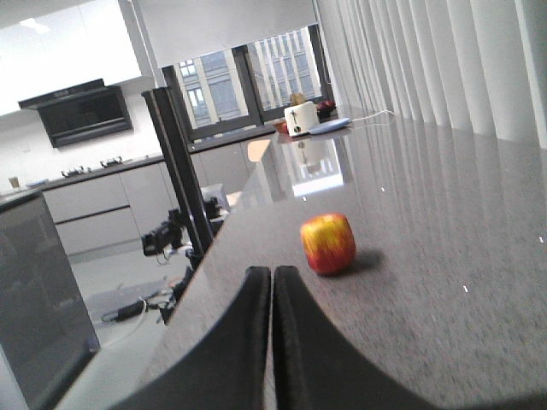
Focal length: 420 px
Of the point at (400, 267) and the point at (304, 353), the point at (400, 267) is lower.
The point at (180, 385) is 7.2 in above the countertop.
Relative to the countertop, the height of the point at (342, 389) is 6.9 in.
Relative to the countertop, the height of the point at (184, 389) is 7.2 in.
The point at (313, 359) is 6.9 in above the countertop.
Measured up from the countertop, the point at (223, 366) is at 7.1 in.
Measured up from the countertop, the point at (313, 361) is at 6.9 in.
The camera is 8.7 in above the countertop.
